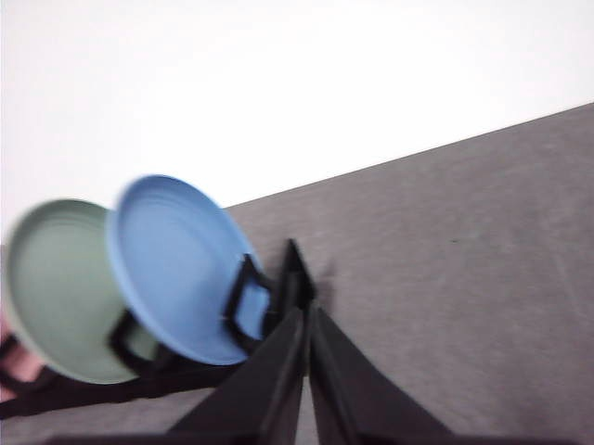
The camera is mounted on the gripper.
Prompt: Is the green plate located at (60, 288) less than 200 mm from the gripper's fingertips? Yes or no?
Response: no

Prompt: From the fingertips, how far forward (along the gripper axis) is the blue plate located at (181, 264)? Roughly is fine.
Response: approx. 0.27 m

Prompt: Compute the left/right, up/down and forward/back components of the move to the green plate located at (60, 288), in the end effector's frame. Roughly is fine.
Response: 0.24 m left; 0.14 m down; 0.25 m forward

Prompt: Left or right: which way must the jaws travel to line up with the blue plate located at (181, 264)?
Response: left

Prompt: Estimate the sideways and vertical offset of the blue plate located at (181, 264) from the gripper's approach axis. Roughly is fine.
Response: 0.12 m left; 0.12 m down

